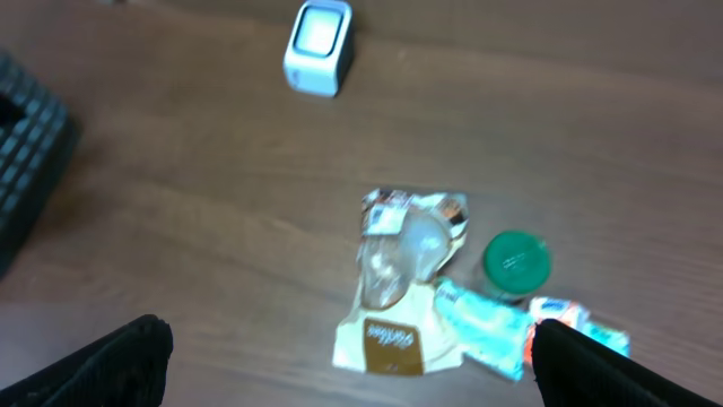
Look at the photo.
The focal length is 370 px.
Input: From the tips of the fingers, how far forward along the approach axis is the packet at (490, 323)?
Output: 24.6 cm in the pointing direction.
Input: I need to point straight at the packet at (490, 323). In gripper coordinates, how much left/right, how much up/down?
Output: It's 14.7 cm right and 22.4 cm down.
